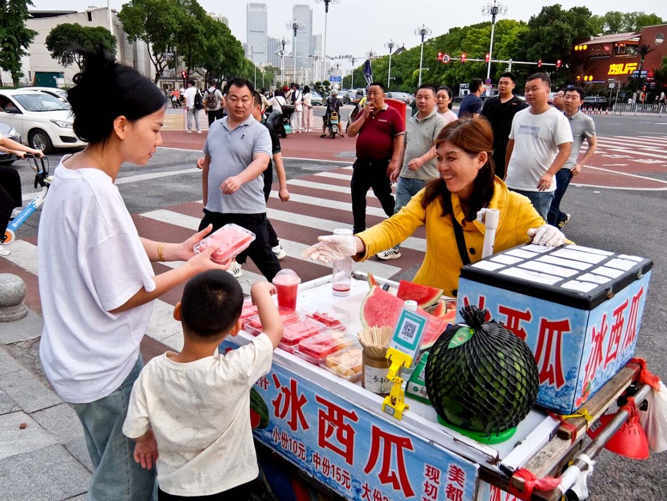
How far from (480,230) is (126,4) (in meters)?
68.1

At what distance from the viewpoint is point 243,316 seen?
239 cm

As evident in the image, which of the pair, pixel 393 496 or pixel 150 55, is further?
pixel 150 55

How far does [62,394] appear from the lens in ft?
6.06

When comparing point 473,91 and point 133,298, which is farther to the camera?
point 473,91

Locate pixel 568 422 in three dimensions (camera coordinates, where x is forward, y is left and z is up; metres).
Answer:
(1.67, -0.76, -0.56)

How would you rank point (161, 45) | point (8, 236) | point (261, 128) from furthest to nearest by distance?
1. point (161, 45)
2. point (8, 236)
3. point (261, 128)

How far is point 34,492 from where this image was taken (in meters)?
2.64

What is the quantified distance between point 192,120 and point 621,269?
26.6 m

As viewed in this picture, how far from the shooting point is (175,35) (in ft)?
205

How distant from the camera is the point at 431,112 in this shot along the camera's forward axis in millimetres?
6176

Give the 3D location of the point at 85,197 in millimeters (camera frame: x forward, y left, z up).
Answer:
(1662, 797, 169)

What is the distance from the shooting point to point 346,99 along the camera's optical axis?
5359 centimetres

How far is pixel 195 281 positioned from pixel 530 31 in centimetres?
7884

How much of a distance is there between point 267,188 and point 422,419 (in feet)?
18.7

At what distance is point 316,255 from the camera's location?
8.43 ft

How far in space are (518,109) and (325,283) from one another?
5371 mm

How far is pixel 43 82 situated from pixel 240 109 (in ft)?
258

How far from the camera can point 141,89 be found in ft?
5.86

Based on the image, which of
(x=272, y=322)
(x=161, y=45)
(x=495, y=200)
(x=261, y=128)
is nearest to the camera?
(x=272, y=322)

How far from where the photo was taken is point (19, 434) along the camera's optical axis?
10.1 ft

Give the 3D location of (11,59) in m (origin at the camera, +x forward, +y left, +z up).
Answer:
(42.38, 26.33, 15.65)

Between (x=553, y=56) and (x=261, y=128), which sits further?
(x=553, y=56)
